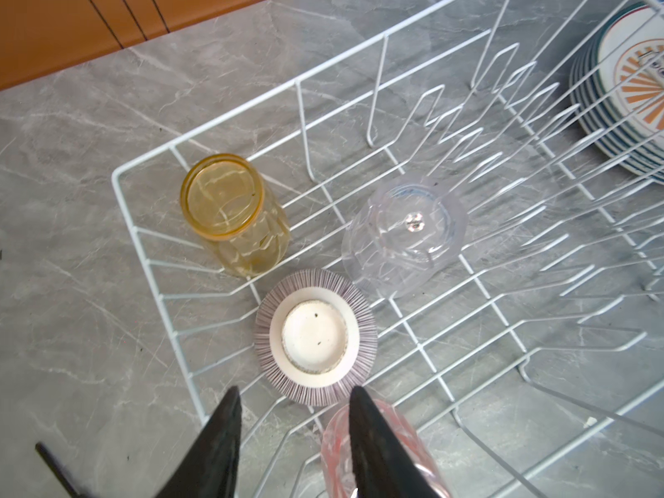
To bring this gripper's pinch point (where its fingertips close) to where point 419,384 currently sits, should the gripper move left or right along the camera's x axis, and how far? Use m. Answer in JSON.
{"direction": "right", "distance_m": 0.095}

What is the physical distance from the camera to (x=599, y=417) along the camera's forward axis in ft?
0.948

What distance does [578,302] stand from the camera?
313 mm

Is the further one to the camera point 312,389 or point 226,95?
point 226,95

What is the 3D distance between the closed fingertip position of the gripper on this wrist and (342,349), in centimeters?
11.9

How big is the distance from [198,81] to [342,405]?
0.403 m

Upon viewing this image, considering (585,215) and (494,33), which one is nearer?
(585,215)

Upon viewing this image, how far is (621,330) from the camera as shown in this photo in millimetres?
308

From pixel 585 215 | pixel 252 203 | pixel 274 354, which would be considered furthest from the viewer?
pixel 585 215

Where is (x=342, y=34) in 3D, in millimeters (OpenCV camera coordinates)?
(12, -273, 381)

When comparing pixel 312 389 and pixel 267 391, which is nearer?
pixel 312 389

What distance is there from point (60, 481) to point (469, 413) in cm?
38.4

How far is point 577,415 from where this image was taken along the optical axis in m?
0.288

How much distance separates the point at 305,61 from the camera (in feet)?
1.204

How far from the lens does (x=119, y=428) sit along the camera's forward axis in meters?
0.250

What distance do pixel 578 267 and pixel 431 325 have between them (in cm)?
16.3

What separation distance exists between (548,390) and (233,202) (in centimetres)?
32.3

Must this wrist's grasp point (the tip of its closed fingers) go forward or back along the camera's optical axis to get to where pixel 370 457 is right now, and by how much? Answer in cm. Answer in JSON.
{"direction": "back", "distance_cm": 1.8}

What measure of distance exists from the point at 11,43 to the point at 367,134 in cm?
48.2

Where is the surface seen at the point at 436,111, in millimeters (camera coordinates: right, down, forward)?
(125, -158, 360)

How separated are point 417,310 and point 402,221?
0.119 metres

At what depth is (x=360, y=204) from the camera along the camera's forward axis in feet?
1.058

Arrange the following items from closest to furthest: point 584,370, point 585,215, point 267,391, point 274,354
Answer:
point 274,354 → point 267,391 → point 584,370 → point 585,215

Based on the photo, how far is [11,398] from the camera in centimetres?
24.6

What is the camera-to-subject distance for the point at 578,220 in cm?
33.5

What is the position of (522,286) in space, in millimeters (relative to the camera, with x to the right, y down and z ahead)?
(190, 36, 313)

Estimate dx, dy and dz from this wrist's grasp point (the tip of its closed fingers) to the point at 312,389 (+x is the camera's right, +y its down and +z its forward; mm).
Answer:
(-3, 50, 119)
